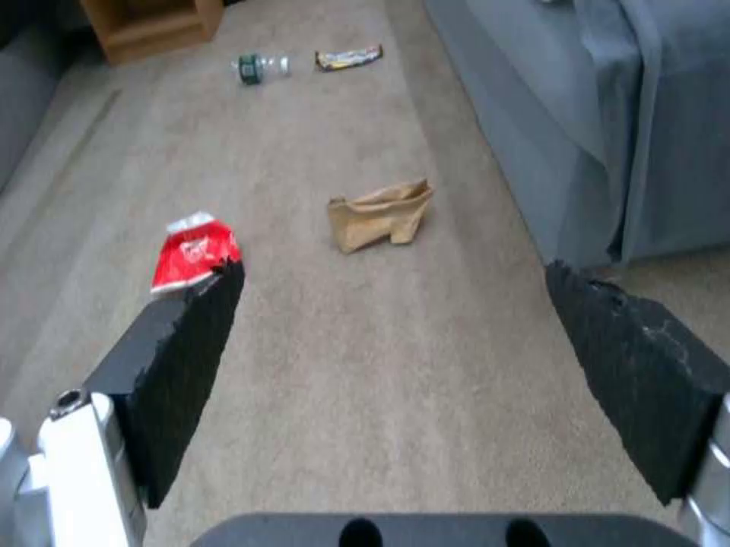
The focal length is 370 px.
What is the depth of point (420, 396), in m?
0.50
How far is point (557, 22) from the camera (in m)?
0.43
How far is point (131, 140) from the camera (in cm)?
105.1
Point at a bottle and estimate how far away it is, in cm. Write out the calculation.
Pixel: (255, 67)
Opposite edges: (235, 72), (288, 63)
Span in pixels = sqrt((288 - 235)^2 + (72 - 63)^2) = 54 px
Physical span ≈ 15.9 cm
Depth = focal length * physical span / span in pixels = 370 * 15.9 / 54 = 108.9 cm
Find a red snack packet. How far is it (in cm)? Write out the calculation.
Pixel: (198, 244)
Opposite edges: (157, 265), (232, 231)
Span in pixels = sqrt((232 - 157)^2 + (265 - 231)^2) = 82 px
Physical span ≈ 14.2 cm
Depth = focal length * physical span / span in pixels = 370 * 14.2 / 82 = 64.1 cm
